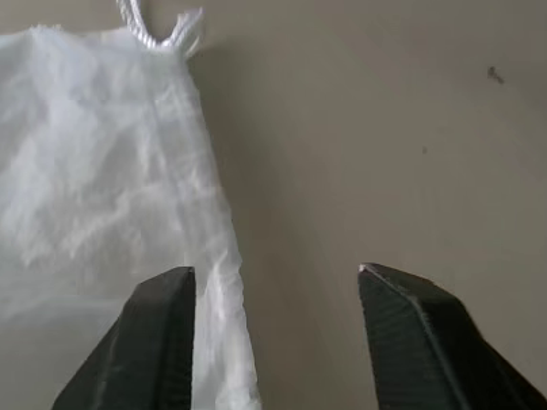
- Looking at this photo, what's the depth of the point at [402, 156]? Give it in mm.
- Close to 189 mm.
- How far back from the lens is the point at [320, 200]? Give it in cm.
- I'd say 17 cm.
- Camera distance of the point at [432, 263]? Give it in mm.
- Somewhere near 171 mm.
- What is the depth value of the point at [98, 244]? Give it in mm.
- About 145 mm.
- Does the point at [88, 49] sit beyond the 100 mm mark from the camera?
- yes
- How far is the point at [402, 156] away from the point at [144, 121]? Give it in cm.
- Just about 9 cm.
